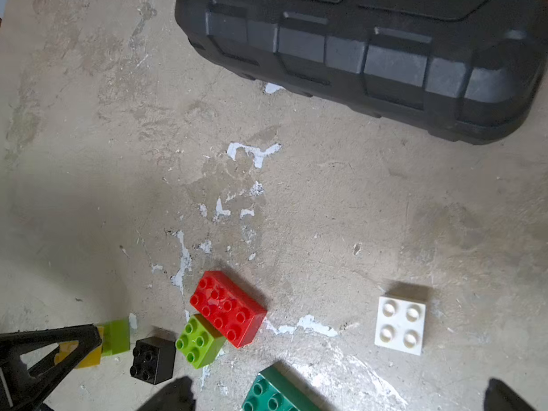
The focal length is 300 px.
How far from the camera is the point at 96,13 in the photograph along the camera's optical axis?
476 mm

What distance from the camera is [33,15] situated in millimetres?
561

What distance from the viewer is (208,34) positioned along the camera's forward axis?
25.5cm

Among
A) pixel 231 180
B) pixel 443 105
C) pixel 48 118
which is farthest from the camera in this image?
pixel 48 118

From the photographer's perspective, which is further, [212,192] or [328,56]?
[212,192]

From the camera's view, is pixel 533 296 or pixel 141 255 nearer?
pixel 533 296

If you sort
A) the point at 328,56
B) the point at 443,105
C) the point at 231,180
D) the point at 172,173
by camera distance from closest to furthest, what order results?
the point at 443,105
the point at 328,56
the point at 231,180
the point at 172,173

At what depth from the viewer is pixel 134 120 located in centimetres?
39.9

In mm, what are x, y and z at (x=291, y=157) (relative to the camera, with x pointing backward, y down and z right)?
(-279, -41, 18)

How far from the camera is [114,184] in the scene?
40.0 centimetres

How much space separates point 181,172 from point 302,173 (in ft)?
0.47

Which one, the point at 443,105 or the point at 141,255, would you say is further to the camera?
the point at 141,255

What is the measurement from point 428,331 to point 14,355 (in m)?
0.30

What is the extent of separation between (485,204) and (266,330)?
7.88 inches

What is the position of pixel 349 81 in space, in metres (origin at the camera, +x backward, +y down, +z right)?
(-0.193, -0.075, 0.050)

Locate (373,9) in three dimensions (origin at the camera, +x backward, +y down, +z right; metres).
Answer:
(-0.176, -0.107, 0.059)

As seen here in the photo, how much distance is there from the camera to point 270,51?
221 millimetres

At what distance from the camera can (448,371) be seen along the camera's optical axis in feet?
0.61

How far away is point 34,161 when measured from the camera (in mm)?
494

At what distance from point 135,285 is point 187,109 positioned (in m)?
0.18

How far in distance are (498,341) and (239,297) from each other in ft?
0.65

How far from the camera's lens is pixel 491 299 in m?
0.18

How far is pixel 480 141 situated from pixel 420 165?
0.05 m
